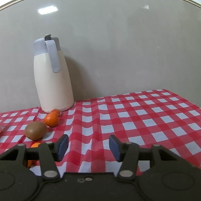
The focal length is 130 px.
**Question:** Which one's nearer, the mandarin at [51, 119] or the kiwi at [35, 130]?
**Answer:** The kiwi.

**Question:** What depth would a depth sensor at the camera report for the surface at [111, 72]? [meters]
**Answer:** 0.550 m.

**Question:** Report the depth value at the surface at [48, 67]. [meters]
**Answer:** 0.375 m.

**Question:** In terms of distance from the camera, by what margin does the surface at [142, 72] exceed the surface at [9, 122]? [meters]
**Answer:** 0.180 m.

